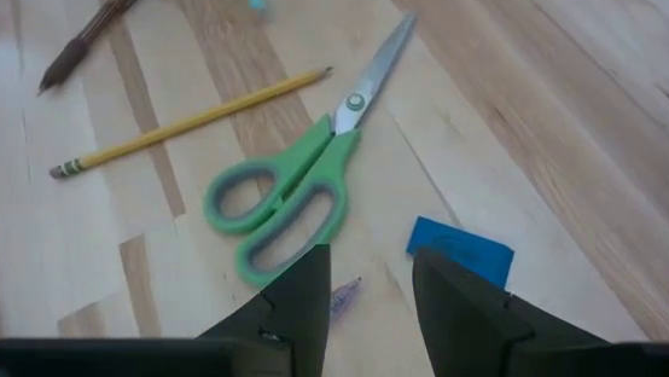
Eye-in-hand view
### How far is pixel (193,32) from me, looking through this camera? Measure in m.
about 0.284 m

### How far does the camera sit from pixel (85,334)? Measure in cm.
about 20.9 cm

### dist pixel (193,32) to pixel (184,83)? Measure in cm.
about 4.6 cm

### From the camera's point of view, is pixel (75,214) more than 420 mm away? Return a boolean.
false

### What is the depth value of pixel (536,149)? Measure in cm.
about 21.3 cm

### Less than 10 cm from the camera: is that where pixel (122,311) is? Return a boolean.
false

